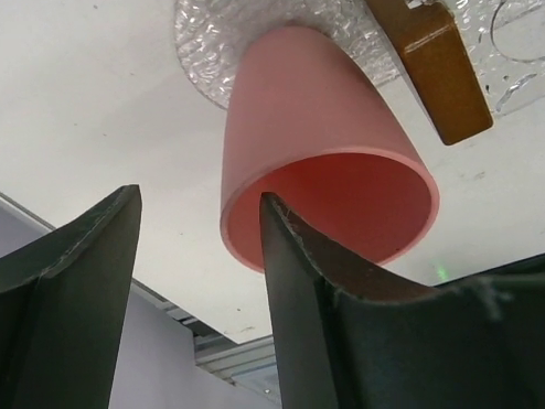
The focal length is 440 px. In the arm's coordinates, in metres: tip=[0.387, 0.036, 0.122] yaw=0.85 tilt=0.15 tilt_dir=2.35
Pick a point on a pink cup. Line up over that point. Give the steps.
Pink cup: pixel (314, 138)
Spot straight below the gripper: (204, 47)
Gap right in the image ≈ 0.038 m
Gap up in the image ≈ 0.022 m (measured in the arm's xy plane; from this camera angle, the point appears below the landing spot)
Image right, in the arm's axes = (cos(yaw), sin(yaw)) = (cos(0.85), sin(0.85)) = (0.660, 0.751)
Image up, in the arm's axes = (-sin(yaw), cos(yaw)) = (-0.751, 0.660)
Move = gap right × image right + gap up × image up = 0.038 × (0.660, 0.751) + 0.022 × (-0.751, 0.660) = (0.009, 0.043) m
Target = tip + move = (0.387, 0.036) + (0.009, 0.043) = (0.396, 0.079) m
Length of the move = √(0.009² + 0.043²) = 0.044 m
Lined up already (within 0.02 m)? 0.044 ≥ 0.02, so no
